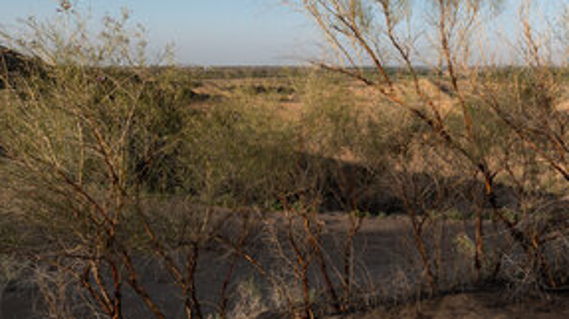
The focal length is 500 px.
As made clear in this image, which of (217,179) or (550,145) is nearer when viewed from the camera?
(550,145)

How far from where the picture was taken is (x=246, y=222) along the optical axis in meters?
4.96

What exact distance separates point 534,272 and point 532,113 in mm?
1515

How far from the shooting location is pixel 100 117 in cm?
403

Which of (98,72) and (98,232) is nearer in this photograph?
(98,232)

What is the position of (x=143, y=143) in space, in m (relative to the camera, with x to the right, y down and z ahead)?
(-1.00, -0.11, 4.33)

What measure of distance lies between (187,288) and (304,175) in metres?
1.49

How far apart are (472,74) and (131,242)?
311 centimetres

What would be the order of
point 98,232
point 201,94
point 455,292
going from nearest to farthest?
point 98,232 → point 455,292 → point 201,94

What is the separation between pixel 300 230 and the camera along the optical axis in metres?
8.63

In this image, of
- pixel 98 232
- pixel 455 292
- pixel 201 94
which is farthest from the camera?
pixel 201 94

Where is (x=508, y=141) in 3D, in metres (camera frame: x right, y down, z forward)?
(2.27, -0.19, 4.67)

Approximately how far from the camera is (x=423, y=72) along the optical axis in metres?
4.12

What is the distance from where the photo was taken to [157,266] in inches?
368

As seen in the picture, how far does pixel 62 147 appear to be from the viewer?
4.12 meters

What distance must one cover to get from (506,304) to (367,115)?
2.84 m

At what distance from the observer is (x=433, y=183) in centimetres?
513

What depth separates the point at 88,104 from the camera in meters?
4.00

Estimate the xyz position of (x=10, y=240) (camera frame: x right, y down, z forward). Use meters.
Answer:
(-1.88, 0.61, 4.30)

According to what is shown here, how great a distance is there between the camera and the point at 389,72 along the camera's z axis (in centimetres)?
425

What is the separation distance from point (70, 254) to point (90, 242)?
175mm

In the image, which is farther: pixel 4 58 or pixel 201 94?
pixel 201 94

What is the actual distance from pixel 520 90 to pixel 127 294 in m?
6.62
